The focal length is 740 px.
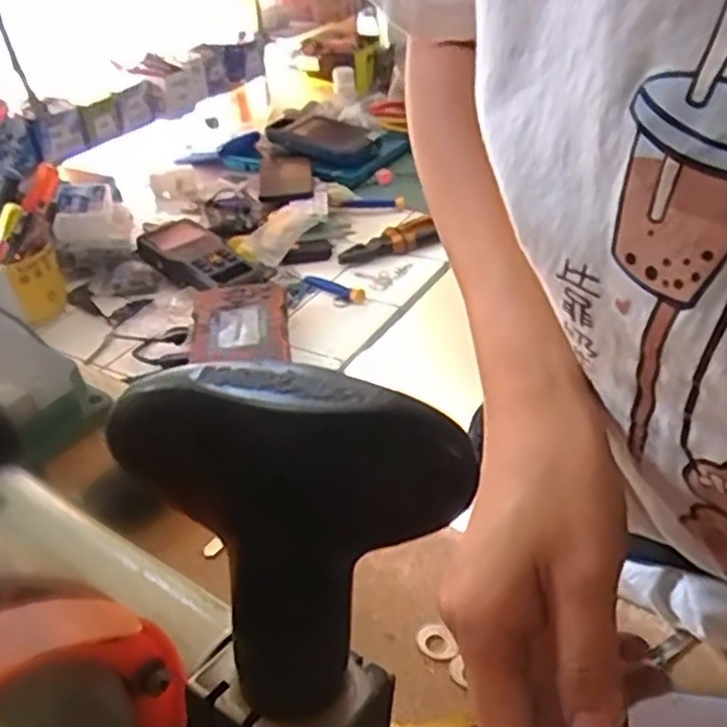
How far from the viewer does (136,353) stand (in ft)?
2.567

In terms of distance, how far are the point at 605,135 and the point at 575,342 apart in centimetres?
6.6

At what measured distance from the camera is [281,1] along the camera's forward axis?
1.288 m

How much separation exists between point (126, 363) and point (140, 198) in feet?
1.550

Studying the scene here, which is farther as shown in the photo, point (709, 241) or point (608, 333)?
point (608, 333)

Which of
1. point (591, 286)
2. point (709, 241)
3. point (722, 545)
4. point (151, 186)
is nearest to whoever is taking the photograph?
point (709, 241)

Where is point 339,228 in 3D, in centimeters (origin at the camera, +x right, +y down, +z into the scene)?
(-3.1, -17.5, 100.0)

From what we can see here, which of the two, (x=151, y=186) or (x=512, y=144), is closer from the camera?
(x=512, y=144)

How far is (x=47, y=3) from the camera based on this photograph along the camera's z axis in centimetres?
89.3

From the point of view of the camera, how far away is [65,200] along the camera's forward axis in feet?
2.970

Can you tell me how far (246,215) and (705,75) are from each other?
2.925ft

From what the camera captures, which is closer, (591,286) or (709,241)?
(709,241)

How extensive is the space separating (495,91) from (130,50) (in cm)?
98.4

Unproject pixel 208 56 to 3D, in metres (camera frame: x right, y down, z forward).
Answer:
(-0.238, -0.465, 1.185)

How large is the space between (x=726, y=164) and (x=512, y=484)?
0.109 m

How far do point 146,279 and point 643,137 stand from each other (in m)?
0.797

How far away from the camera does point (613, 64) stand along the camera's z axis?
18.2cm

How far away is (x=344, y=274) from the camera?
90.6 centimetres

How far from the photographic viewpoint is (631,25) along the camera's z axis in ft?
0.581

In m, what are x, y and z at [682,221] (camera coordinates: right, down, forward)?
(0.076, -0.033, 0.177)

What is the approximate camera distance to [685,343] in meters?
0.186

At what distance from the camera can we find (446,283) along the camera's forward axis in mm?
896

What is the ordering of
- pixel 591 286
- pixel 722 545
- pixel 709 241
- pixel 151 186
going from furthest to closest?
pixel 151 186 → pixel 722 545 → pixel 591 286 → pixel 709 241
